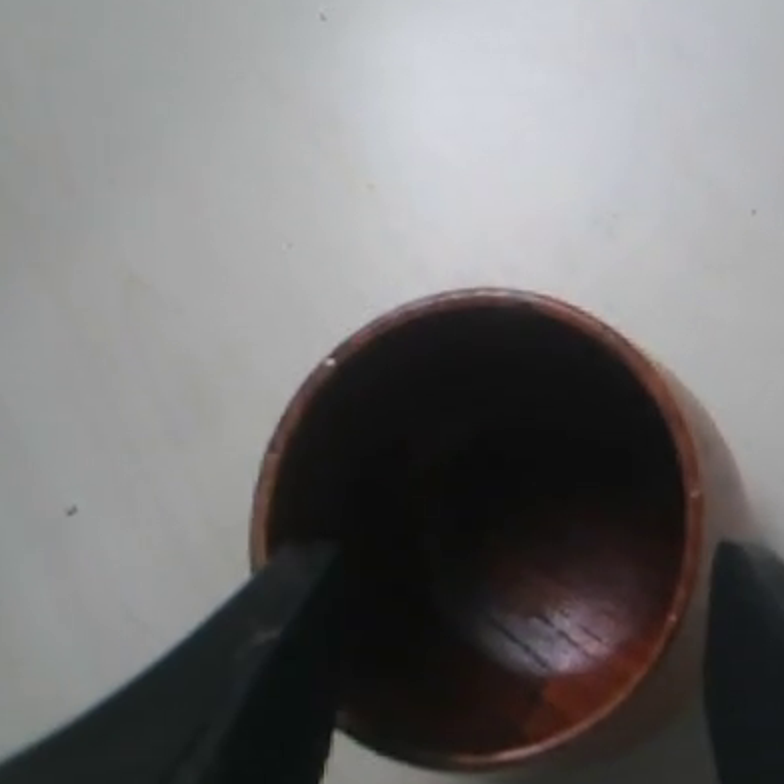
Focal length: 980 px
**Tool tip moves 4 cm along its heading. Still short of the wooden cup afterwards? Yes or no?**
yes

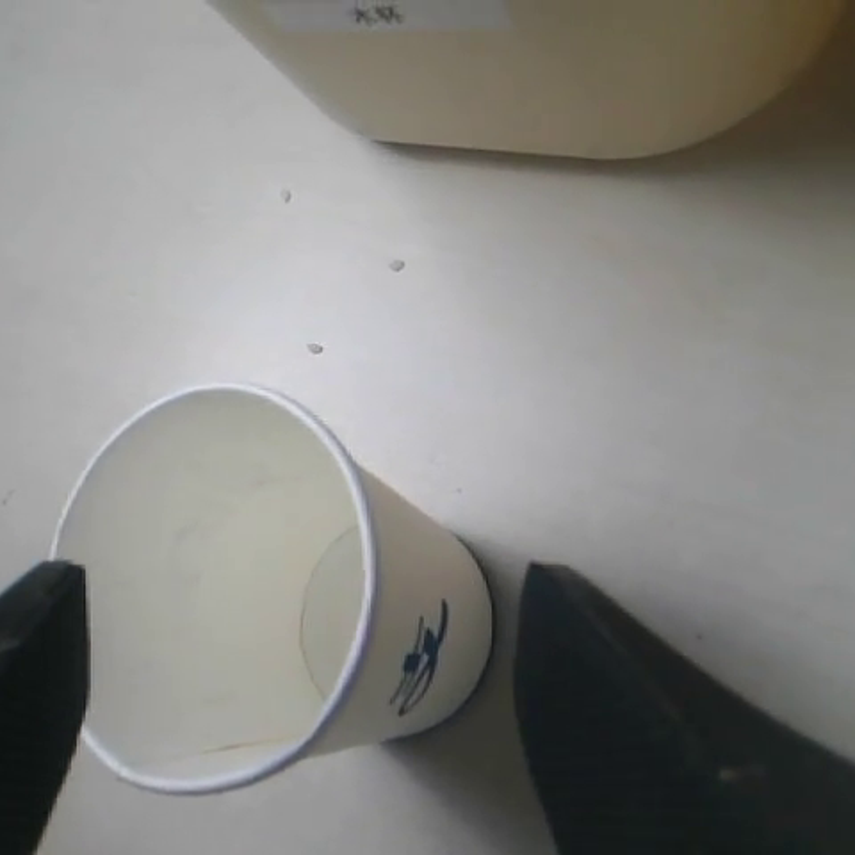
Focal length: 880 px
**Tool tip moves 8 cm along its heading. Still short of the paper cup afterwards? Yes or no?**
yes

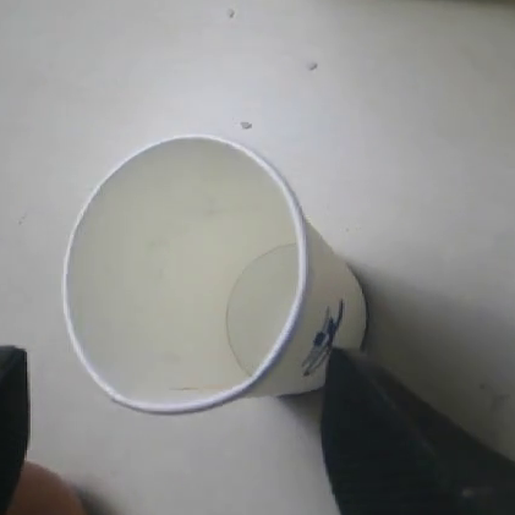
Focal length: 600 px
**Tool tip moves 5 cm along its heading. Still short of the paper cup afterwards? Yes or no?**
yes

